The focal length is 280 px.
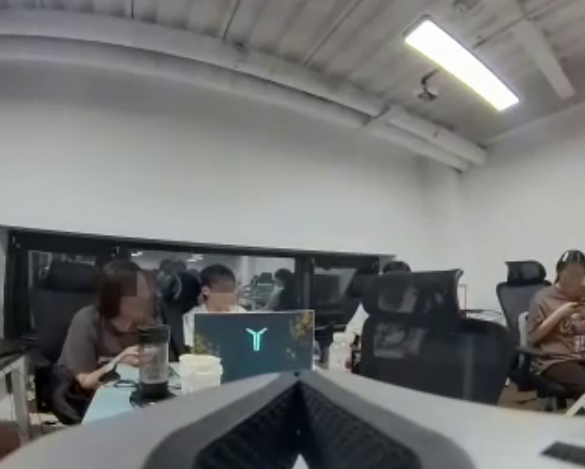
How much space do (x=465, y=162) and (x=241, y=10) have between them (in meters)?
2.68

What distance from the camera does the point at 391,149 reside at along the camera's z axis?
119.01 inches

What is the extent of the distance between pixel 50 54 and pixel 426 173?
12.125 feet

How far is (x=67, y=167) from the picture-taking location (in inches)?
61.24

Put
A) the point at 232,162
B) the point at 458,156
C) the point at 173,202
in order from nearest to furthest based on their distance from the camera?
the point at 173,202 → the point at 232,162 → the point at 458,156

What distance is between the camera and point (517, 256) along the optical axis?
235.5cm

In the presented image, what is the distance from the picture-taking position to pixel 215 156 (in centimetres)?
208.2

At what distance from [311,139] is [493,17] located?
1771 millimetres

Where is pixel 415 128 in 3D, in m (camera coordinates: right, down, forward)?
(1.019, -0.870, 2.136)

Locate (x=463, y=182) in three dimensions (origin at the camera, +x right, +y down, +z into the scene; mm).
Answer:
(1949, -589, 2898)

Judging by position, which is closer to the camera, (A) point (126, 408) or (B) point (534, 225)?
(A) point (126, 408)

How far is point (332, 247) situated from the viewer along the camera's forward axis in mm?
2510

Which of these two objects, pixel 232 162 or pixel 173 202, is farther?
pixel 232 162

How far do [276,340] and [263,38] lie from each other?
6.801ft

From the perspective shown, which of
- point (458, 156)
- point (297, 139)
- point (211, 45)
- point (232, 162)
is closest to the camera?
point (211, 45)

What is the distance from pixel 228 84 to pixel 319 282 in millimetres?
1767

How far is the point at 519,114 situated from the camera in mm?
2298

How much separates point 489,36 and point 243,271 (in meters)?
2.68

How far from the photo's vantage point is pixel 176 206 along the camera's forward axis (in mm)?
1917

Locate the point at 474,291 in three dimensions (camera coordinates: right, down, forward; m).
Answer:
(1.937, 0.605, 2.661)

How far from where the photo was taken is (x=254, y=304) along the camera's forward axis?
2241 mm

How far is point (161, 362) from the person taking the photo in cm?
63.7

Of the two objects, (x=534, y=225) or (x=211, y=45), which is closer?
(x=211, y=45)
